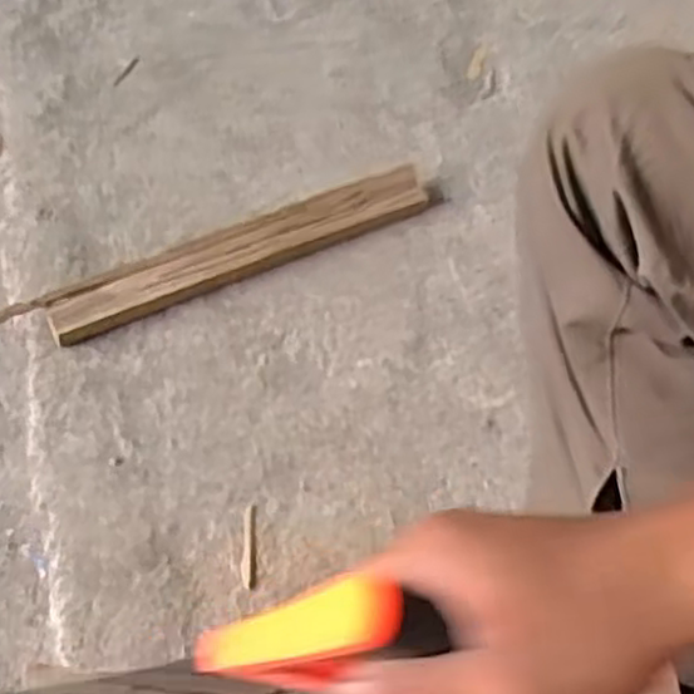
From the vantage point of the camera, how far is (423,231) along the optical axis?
988mm

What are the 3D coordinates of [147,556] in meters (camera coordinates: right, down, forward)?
(-0.168, 0.175, 0.769)

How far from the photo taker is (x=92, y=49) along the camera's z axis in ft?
3.561

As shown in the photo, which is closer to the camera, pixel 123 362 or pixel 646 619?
pixel 646 619

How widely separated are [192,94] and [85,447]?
0.470m

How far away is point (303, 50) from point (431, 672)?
37.19 inches

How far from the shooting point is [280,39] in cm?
113.6

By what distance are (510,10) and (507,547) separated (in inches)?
41.40

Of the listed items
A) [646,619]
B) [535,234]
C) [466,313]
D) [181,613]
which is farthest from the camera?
[466,313]

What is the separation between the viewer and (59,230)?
3.109 ft

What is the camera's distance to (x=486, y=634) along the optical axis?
0.308m

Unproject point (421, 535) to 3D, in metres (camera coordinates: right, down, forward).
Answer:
(0.025, 0.065, 0.330)

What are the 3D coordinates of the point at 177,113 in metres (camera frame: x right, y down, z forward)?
(-0.202, -0.278, 1.047)

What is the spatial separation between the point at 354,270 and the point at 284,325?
0.318 feet

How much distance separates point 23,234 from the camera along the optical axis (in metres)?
0.942

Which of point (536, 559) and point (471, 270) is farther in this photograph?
point (471, 270)

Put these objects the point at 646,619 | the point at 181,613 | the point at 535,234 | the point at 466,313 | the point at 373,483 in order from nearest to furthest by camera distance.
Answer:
the point at 646,619, the point at 535,234, the point at 181,613, the point at 373,483, the point at 466,313

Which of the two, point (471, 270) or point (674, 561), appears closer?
point (674, 561)

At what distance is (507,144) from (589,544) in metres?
0.818

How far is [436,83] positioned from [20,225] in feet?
1.735

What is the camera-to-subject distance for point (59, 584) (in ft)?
2.426

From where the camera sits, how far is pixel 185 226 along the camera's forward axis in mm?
962

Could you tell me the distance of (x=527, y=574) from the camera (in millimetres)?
313
